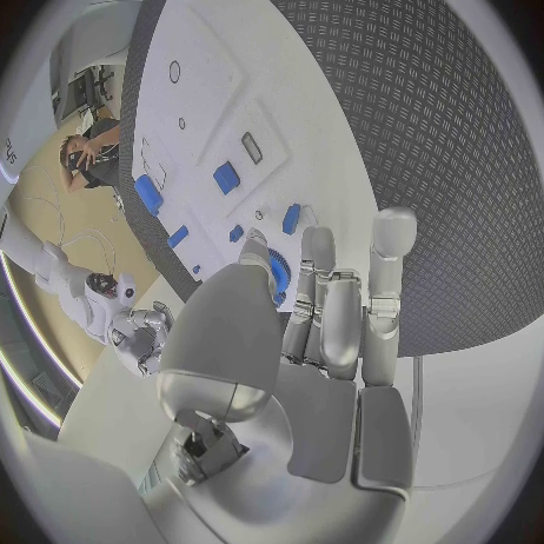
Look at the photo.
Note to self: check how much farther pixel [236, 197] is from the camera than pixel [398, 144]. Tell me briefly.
From the viewpoint, pixel [236, 197] is farther than pixel [398, 144] by approximately 8.4 cm.
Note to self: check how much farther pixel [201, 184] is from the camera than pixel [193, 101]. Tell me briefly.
From the viewpoint, pixel [201, 184] is farther than pixel [193, 101] by approximately 6.7 cm.
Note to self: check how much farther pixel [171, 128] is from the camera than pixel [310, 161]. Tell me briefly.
From the viewpoint, pixel [171, 128] is farther than pixel [310, 161] by approximately 2.6 cm.
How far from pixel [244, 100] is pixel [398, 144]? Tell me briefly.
The direct distance between pixel [398, 144] and pixel [244, 100] works out to 12.9 cm.
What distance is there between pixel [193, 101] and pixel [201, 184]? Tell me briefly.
distance from pixel [193, 101] to pixel [201, 184] is roughly 8.4 cm
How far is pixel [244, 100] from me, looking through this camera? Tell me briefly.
From where the picture was taken, pixel [244, 100] is about 10.9 cm away.
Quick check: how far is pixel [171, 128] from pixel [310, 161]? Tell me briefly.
From pixel [171, 128] to pixel [310, 161] it is 17.6 cm.
